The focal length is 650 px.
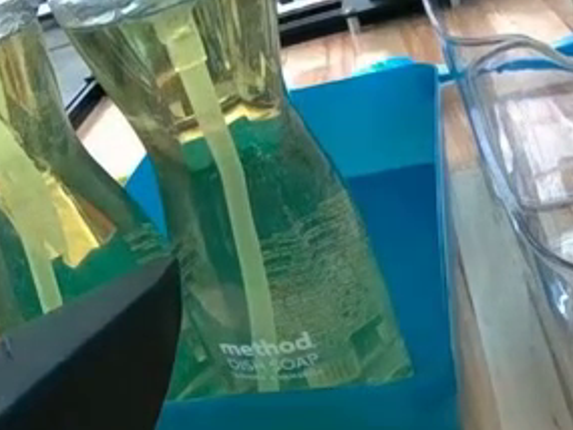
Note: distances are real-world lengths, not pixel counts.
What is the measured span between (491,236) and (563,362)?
0.322 ft

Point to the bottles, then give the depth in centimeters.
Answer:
(204, 159), 19.7 centimeters

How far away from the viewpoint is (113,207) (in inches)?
9.77

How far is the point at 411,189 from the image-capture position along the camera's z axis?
42.0cm

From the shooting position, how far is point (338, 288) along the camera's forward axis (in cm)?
22.9

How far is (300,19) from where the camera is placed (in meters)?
0.770

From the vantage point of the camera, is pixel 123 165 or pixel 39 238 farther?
pixel 123 165

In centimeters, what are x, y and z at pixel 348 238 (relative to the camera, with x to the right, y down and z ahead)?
(2.2, 0.8, 23.1)

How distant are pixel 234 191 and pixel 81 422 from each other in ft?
0.432

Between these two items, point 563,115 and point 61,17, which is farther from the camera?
point 563,115

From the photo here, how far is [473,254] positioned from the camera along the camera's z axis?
34.9 centimetres

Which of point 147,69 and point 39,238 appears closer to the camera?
point 147,69

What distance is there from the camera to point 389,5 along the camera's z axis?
69.6cm

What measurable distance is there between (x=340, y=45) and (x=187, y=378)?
51.1 cm

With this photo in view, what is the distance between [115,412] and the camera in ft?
0.273

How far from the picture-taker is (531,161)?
1.266 ft

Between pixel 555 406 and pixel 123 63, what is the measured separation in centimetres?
20.7

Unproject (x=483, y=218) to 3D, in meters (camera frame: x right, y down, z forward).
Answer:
(0.115, 0.002, 0.371)
